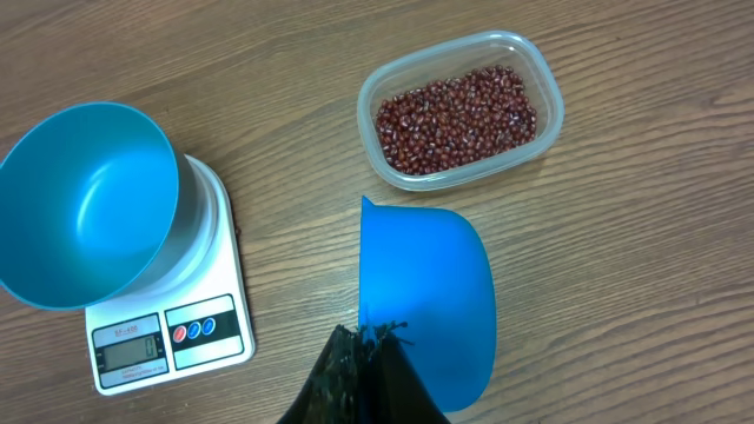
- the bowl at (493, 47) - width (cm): 16.2
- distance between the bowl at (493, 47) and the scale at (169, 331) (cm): 38.6
